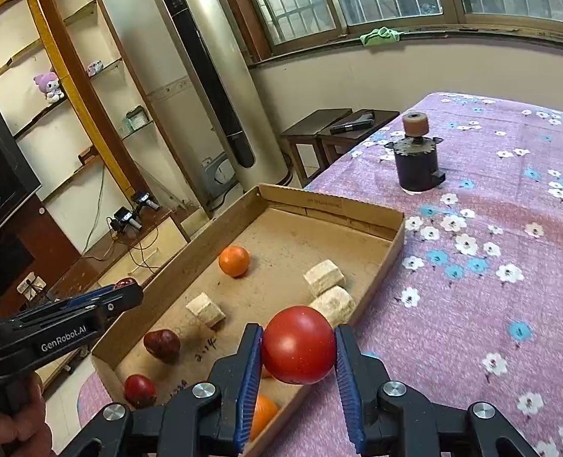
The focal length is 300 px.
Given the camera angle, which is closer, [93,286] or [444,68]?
[444,68]

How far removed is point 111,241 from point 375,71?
1794mm

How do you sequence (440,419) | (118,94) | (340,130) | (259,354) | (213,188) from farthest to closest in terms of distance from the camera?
1. (213,188)
2. (118,94)
3. (340,130)
4. (259,354)
5. (440,419)

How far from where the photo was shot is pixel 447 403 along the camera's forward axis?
0.160m

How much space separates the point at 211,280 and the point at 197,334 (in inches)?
2.83

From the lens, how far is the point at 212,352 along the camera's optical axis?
259 millimetres

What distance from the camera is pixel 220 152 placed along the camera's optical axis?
7.197 feet

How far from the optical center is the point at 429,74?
111.4cm

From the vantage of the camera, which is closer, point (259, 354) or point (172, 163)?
point (259, 354)

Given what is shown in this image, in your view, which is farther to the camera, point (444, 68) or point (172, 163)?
point (172, 163)

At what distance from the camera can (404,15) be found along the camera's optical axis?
3.864ft

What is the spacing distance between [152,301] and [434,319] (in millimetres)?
286

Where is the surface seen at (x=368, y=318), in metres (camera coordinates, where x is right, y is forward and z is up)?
(0.074, 0.243, -0.076)

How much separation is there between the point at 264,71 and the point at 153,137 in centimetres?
85.5

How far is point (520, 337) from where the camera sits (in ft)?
0.555

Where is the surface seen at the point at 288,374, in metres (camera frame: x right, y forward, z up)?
(0.002, 0.100, -0.052)

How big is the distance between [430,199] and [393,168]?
8.9 centimetres

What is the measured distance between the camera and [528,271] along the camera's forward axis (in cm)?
20.8

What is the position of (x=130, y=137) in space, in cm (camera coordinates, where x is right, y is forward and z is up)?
(-97.7, 172.9, 60.4)

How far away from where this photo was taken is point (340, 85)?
1531 mm

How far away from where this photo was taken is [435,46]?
1007 mm

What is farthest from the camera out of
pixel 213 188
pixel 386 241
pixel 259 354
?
pixel 213 188

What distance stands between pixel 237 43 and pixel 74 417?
2.443 metres
